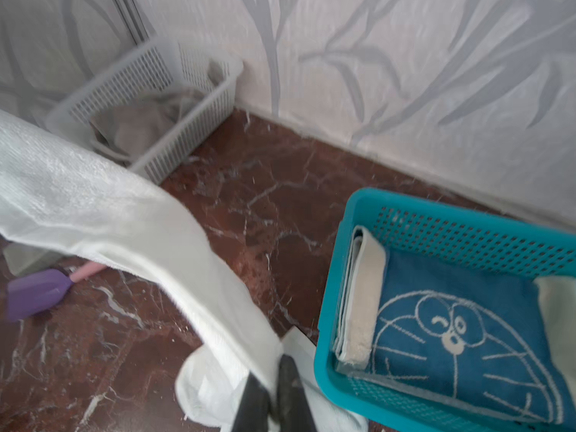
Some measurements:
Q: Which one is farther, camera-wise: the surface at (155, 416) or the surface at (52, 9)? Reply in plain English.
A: Depth comparison of the surface at (155, 416) and the surface at (52, 9): the farther is the surface at (52, 9).
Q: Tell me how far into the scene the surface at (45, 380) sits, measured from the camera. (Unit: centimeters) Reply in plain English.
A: The depth of the surface at (45, 380) is 37.0 cm.
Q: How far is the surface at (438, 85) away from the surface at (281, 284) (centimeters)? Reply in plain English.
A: A straight line from the surface at (438, 85) to the surface at (281, 284) would be 39.1 cm long.
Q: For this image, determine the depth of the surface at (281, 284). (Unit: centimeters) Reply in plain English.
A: In camera coordinates, the surface at (281, 284) has a depth of 44.1 cm.
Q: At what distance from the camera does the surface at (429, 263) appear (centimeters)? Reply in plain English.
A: Looking through the camera, the surface at (429, 263) is about 43.7 cm away.
